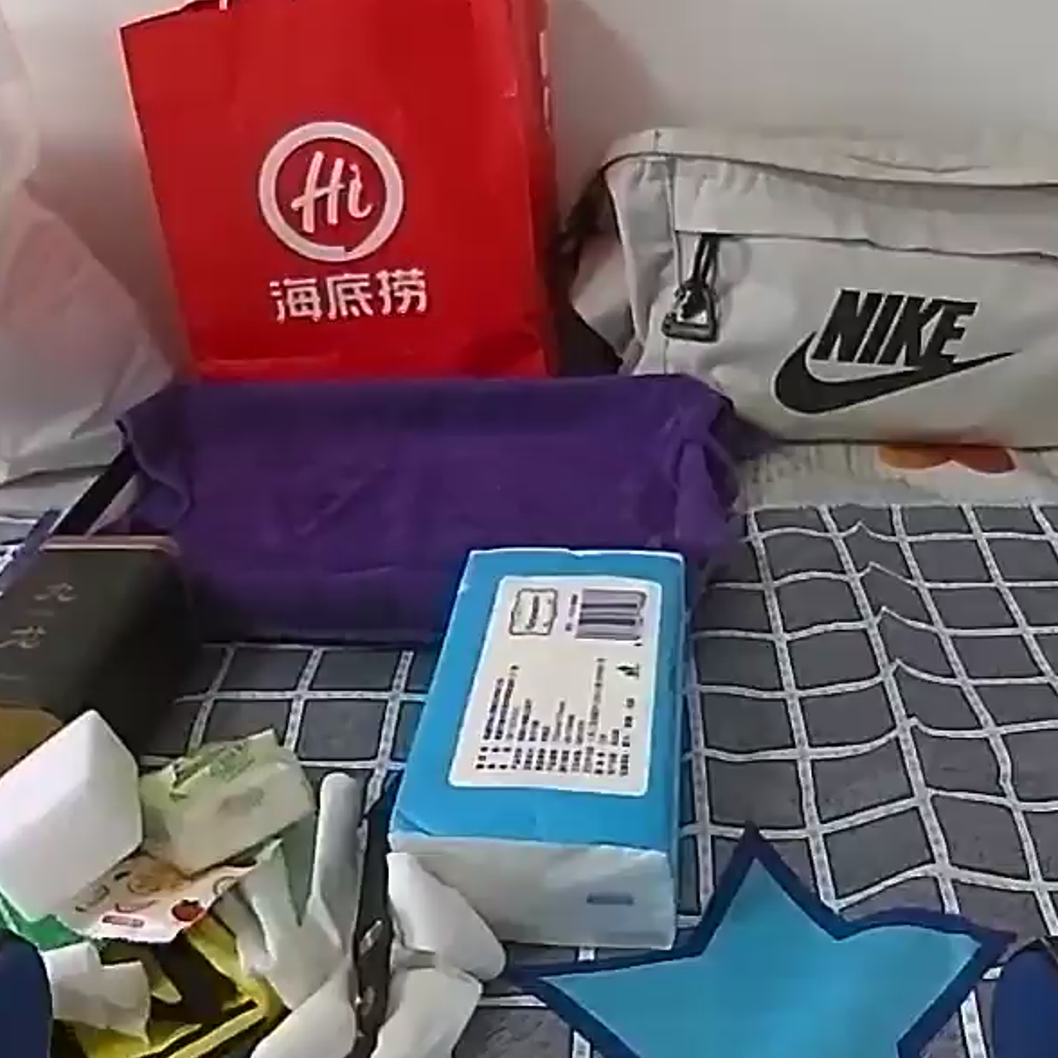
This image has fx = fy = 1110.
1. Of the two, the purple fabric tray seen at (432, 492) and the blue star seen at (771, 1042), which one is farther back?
the purple fabric tray
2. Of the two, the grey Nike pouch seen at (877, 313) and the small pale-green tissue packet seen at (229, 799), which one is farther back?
the grey Nike pouch
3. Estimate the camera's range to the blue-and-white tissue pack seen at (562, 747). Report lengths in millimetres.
about 365 millimetres
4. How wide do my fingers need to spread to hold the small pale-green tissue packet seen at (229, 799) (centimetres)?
about 4.0 centimetres
